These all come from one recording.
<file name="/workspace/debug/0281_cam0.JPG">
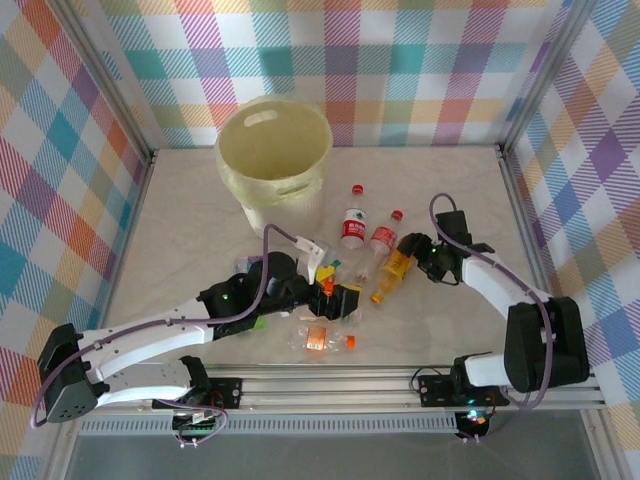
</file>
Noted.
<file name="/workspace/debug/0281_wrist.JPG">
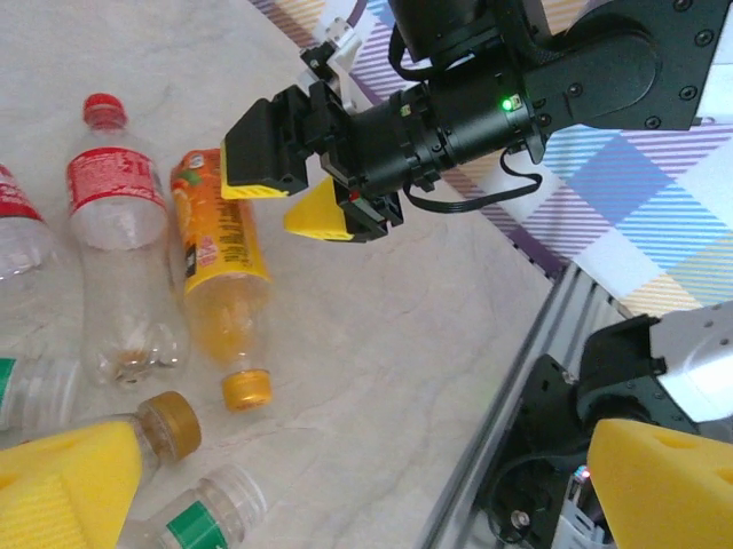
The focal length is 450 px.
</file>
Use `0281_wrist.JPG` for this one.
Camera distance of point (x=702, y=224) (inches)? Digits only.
21
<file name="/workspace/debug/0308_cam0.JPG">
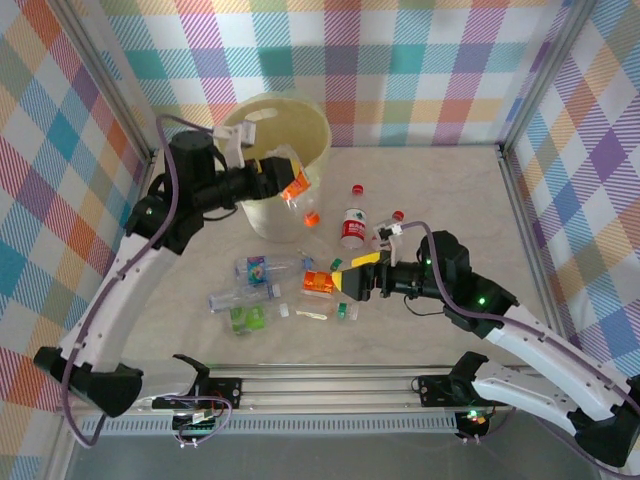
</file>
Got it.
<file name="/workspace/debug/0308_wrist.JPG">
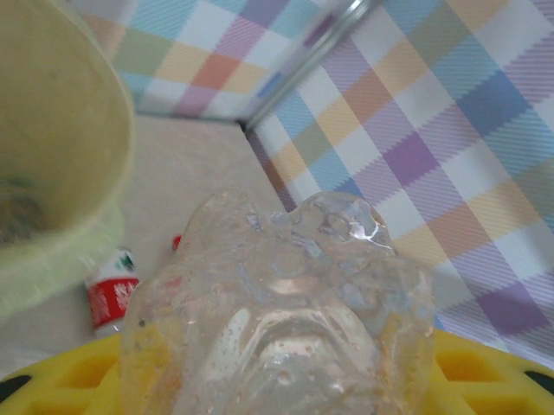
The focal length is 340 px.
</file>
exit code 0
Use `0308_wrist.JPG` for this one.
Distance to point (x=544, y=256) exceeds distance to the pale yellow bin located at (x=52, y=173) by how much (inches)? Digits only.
11
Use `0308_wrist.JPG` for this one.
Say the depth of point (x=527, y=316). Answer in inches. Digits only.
25
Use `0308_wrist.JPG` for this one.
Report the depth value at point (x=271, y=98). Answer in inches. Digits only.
35
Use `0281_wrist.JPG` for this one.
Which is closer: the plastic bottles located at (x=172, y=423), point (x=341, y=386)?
plastic bottles located at (x=172, y=423)
